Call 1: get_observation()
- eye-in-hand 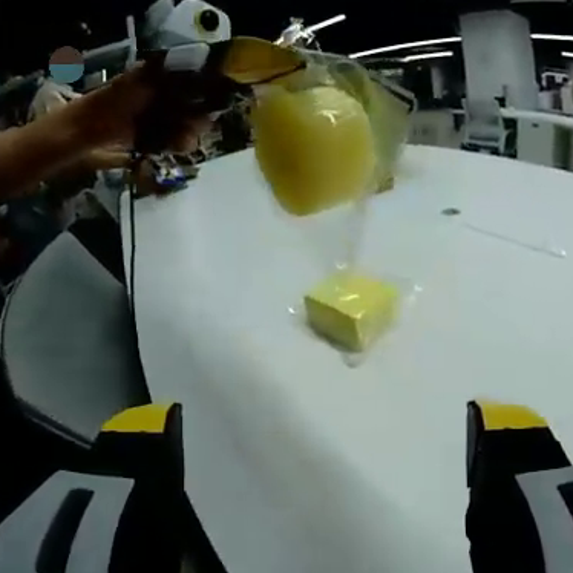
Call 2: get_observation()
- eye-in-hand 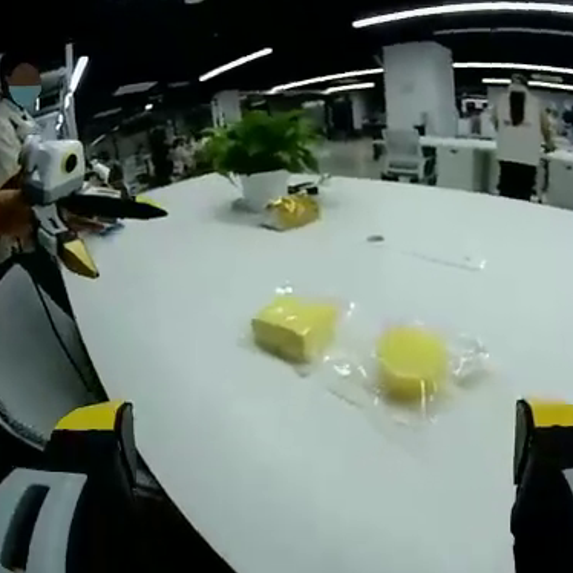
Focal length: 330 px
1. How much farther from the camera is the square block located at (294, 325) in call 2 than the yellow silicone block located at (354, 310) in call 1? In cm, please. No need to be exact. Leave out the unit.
5
